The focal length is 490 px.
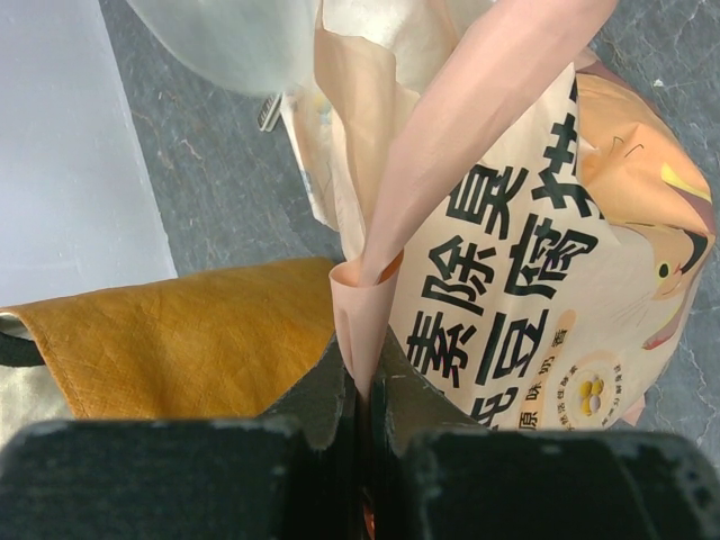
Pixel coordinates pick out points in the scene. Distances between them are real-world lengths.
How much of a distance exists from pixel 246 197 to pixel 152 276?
0.751 ft

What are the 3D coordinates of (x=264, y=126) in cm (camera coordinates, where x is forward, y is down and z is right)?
(46.3, -13.6, -9.0)

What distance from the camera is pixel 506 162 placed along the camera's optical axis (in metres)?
0.139

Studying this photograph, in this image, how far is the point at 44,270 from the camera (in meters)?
0.569

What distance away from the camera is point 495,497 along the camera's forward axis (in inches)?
1.22

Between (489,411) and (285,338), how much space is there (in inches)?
3.97

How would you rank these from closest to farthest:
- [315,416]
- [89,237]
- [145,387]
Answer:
1. [315,416]
2. [145,387]
3. [89,237]

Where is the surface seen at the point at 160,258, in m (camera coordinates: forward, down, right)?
(0.662, -0.016, -0.269)

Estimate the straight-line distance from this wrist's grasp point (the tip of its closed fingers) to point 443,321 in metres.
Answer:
0.024

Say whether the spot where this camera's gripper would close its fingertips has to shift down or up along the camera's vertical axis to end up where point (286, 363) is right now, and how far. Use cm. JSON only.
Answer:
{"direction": "down", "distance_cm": 2.2}

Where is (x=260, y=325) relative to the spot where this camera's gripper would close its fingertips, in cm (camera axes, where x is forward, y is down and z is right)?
(7.1, 0.6, -4.7)

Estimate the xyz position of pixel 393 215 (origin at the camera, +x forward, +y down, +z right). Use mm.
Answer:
(90, -10, 6)

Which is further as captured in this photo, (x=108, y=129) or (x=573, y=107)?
(x=108, y=129)

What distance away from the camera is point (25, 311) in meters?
0.170

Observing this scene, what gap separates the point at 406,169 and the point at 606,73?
0.224 meters

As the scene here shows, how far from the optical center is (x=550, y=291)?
15.0cm

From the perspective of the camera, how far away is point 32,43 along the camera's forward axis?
0.566 m

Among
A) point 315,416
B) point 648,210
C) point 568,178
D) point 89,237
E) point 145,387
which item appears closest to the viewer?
point 315,416

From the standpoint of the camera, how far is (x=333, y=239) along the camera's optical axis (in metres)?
0.446

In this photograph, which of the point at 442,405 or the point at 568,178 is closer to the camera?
the point at 442,405

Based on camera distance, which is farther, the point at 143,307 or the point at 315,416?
the point at 143,307

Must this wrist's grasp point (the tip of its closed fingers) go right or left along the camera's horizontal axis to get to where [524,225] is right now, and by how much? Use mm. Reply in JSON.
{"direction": "right", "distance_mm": 47}

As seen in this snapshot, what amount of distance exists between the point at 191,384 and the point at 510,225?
0.419 ft

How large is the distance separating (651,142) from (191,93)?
0.467 meters

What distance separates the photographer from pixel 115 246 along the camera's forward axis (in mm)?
625

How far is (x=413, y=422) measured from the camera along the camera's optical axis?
0.248ft

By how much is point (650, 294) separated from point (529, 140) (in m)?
0.079
